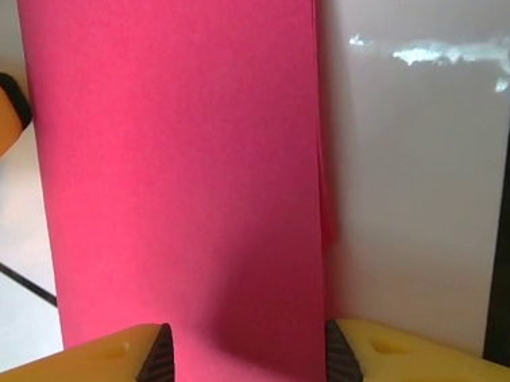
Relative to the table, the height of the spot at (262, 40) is 0 cm.
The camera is 8 cm above the table.
